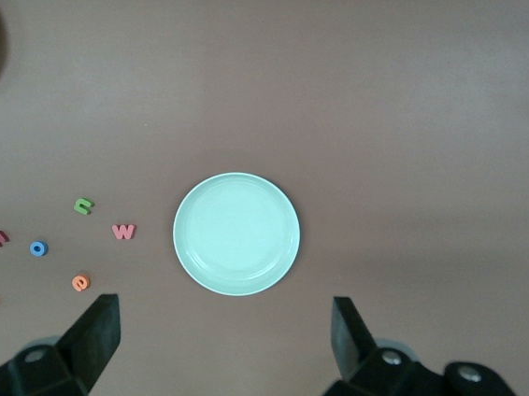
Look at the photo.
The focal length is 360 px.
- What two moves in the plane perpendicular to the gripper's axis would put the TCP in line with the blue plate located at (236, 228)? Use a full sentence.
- The gripper should go 1.1 centimeters to the left and 7.7 centimeters down.
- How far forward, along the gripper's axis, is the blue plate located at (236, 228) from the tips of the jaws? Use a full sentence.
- The approach depth from the fingertips to the blue plate located at (236, 228) is about 41.2 centimeters.
